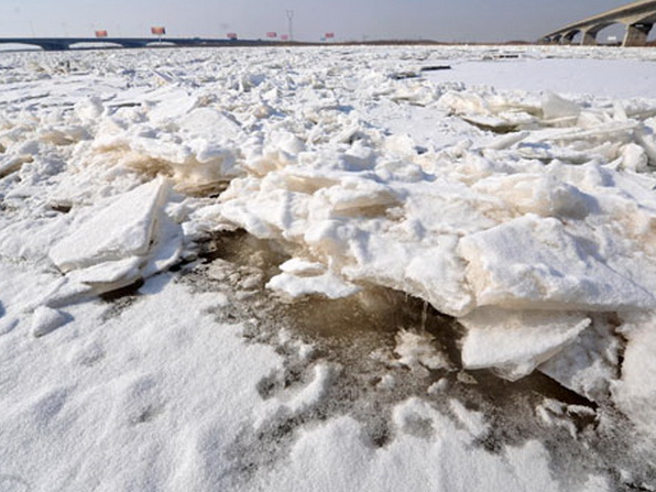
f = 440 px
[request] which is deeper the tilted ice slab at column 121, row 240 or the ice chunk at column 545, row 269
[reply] Of the two, the tilted ice slab at column 121, row 240 and the ice chunk at column 545, row 269, the farther is the tilted ice slab.
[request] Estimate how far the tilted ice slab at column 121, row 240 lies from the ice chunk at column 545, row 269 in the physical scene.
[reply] The Euclidean distance from the ice chunk at column 545, row 269 to the tilted ice slab at column 121, row 240 measures 1.72 meters.
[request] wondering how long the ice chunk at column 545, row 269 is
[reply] Based on the photo, the length of the ice chunk at column 545, row 269 is estimated at 0.67 meters.
